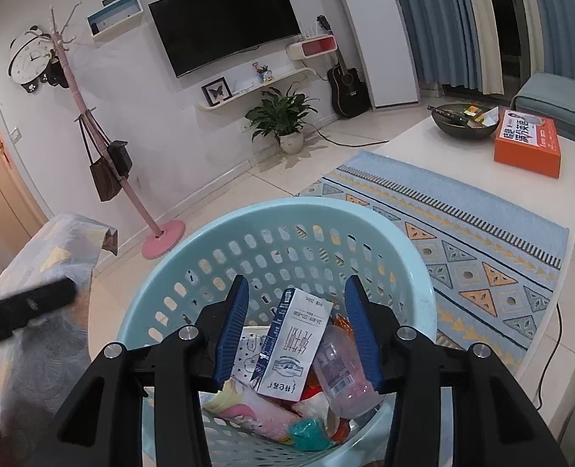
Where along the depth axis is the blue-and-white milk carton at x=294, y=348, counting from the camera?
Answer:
Somewhere near 28.4 cm.
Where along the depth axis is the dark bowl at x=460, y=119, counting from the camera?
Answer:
Somewhere near 64.3 cm.
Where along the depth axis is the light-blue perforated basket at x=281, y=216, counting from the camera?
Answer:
Somewhere near 28.3 cm.
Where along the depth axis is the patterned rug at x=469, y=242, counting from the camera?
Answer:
Somewhere near 43.0 cm.
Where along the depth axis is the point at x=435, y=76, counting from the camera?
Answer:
Somewhere near 191.9 cm.
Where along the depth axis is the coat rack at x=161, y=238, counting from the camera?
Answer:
Somewhere near 169.1 cm.
